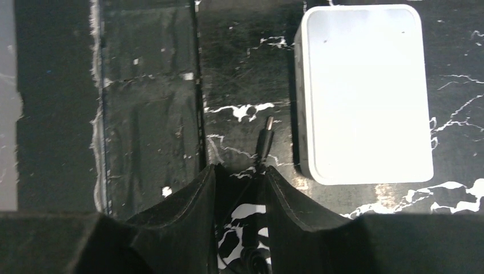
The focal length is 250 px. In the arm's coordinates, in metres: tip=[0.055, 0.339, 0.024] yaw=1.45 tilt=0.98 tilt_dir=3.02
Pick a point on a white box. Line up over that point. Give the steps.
White box: pixel (365, 145)
Where the gripper would land: (230, 168)
Error right in the picture ≈ 0.076 m
Error up in the picture ≈ 0.011 m
Picture right, in the arm's axes = (cos(yaw), sin(yaw)) = (cos(1.45), sin(1.45)) = (0.121, 0.993)
Picture up, in the arm's axes = (-sin(yaw), cos(yaw)) = (-0.993, 0.121)
Move = error right · picture right + error up · picture up = 0.076 · (0.121, 0.993) + 0.011 · (-0.993, 0.121) = (-0.002, 0.077) m
New position = tip + move = (0.055, 0.339) + (-0.002, 0.077) = (0.053, 0.416) m
Distance to move = √((-0.002)² + 0.077²) = 0.077 m
Lined up before moving (within 0.02 m)? 0.077 ≥ 0.02, so no
